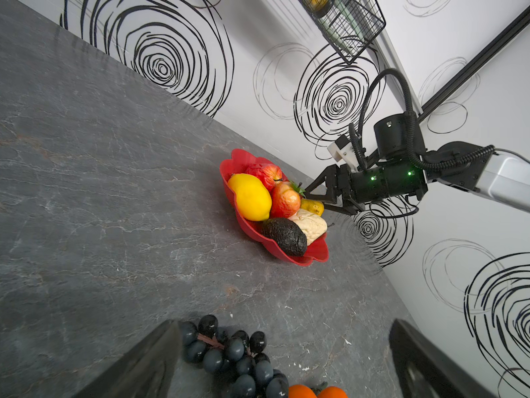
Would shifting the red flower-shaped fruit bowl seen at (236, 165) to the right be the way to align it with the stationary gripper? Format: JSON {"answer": true}
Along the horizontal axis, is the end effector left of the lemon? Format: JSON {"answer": false}
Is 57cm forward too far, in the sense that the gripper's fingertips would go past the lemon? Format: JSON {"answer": true}
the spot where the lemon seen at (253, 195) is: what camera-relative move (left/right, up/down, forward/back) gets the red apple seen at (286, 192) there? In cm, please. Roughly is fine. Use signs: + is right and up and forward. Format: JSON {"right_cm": -5, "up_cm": 0, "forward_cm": -2}
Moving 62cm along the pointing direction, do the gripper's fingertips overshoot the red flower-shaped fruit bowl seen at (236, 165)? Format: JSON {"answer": true}
